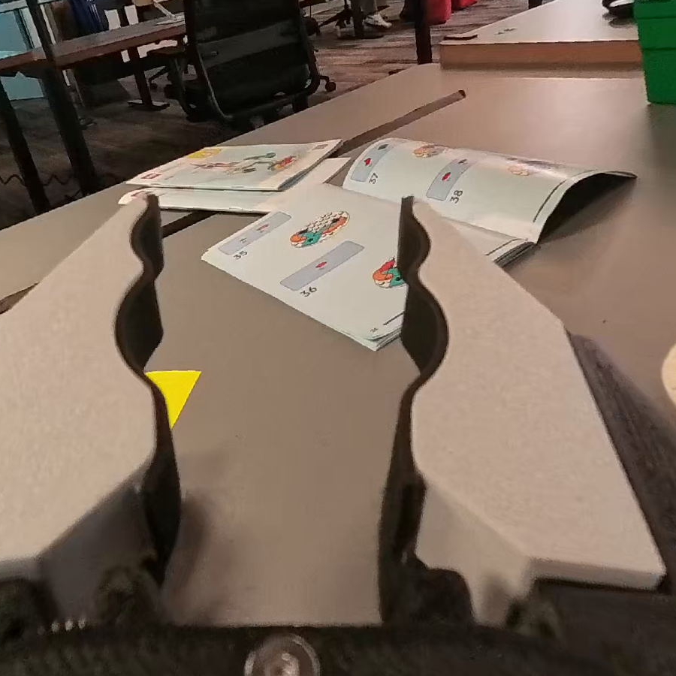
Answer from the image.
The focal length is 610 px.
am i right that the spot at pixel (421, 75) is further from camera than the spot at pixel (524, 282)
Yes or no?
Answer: Yes.
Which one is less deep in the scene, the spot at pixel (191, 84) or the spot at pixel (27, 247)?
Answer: The spot at pixel (27, 247).
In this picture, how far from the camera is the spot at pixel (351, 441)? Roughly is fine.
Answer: ~25 cm.
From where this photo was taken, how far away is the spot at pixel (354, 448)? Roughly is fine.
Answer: ~24 cm.
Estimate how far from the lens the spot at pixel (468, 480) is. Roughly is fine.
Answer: ~7 cm.
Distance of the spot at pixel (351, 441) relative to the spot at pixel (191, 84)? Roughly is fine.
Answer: ~216 cm.
